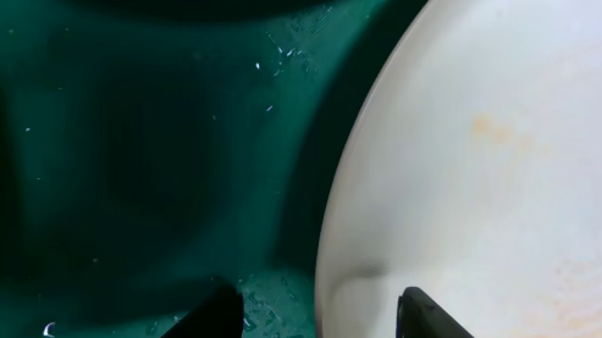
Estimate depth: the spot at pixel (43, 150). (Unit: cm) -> 8.6
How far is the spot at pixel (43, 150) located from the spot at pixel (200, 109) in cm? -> 3.4
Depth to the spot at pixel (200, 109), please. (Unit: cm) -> 9.0
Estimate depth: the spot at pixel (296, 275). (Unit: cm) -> 10.4
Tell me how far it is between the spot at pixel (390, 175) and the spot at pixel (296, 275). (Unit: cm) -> 3.6
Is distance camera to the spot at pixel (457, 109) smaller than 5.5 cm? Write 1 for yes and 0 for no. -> 0
